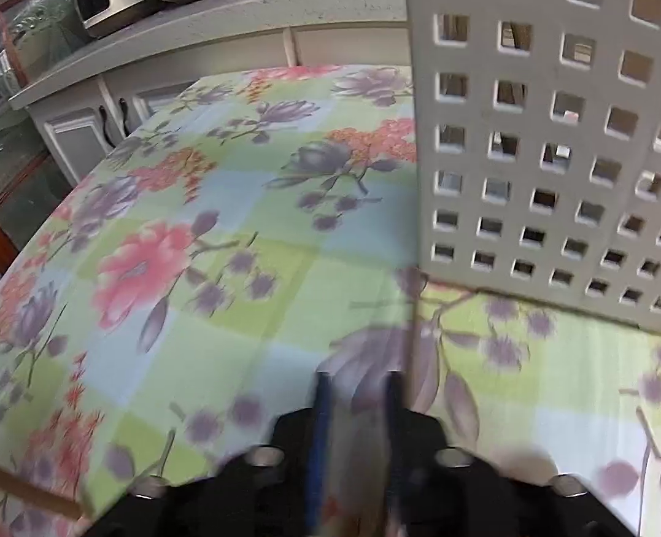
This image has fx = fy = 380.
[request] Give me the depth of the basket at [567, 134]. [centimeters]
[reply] 9.0cm
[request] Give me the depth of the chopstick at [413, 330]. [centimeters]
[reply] 15.6cm
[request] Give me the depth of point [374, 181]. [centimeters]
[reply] 22.8cm
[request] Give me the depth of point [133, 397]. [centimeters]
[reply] 15.7cm
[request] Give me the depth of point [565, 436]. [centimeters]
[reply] 11.3cm
